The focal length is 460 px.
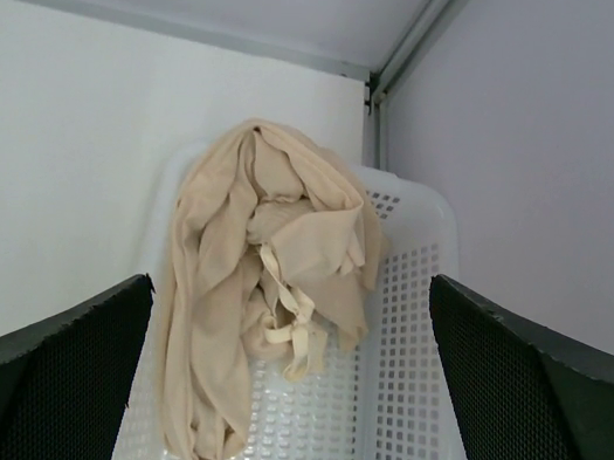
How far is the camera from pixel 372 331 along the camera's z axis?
1.551 feet

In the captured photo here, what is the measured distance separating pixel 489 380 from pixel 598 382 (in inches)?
1.52

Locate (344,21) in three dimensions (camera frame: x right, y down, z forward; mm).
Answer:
(44, -245, 534)

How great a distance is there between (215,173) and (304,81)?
0.250 metres

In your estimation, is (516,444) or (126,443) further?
(126,443)

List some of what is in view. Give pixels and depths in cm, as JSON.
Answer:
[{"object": "pale beige trousers", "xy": [266, 290], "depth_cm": 40.3}, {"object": "white perforated basket", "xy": [416, 325], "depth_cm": 42.3}]

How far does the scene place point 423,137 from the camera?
1.684 ft

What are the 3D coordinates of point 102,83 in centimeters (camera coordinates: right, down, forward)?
(-22.0, -15.7, 48.4)

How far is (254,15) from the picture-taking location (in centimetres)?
53.2

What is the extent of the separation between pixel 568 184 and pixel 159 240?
0.294 m

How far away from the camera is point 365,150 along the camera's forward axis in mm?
562

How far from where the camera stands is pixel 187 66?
20.46 inches

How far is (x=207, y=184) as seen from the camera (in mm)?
364

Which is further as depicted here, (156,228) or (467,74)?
(467,74)

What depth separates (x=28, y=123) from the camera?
1.472 ft

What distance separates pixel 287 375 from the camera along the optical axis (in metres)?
0.425

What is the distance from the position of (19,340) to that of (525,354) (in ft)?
0.330
